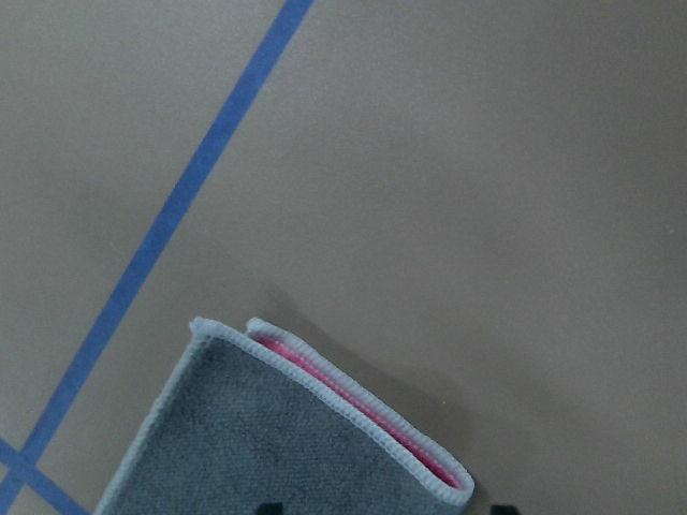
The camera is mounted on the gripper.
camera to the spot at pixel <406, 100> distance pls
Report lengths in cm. 19.1 cm.
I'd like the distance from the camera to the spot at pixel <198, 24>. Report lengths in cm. 20.6 cm.
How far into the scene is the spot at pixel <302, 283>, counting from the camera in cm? 20.2 cm.
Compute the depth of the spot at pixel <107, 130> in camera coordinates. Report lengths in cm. 21.6 cm.
